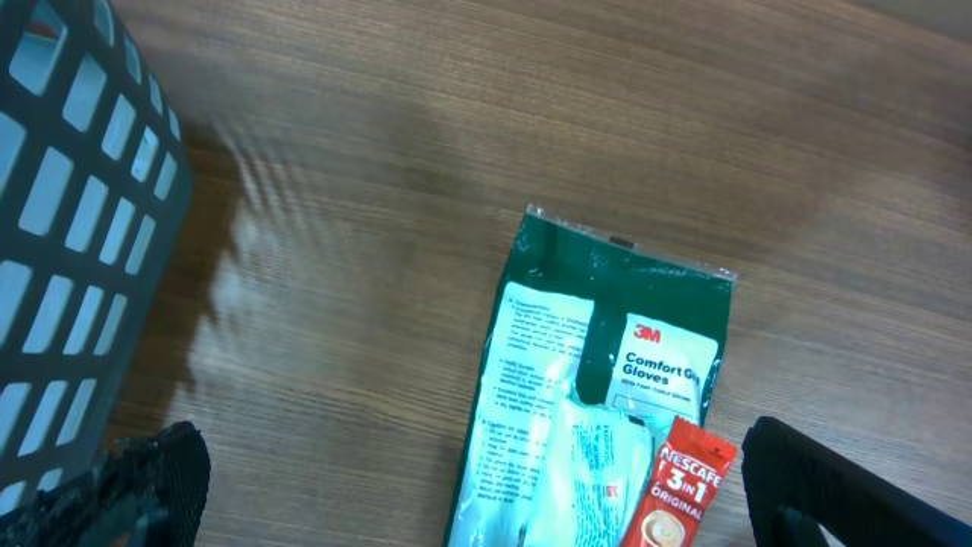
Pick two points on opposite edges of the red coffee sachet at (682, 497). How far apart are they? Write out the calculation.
Physical size ≈ 2.7 cm
Edges: (650, 481), (704, 508)
Size in the image = √((704 − 650)² + (508 − 481)²) = 60 px
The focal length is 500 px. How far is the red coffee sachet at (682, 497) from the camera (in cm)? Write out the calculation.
Depth = focal length × physical size ÷ size in the image = 500 × 2.7 ÷ 60 = 22.5 cm
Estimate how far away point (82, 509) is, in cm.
6.4
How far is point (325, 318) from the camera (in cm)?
27.6
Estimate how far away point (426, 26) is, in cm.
32.6
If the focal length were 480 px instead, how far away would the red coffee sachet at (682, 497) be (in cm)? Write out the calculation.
Depth = focal length × physical size ÷ size in the image = 480 × 2.7 ÷ 60 = 21.6 cm
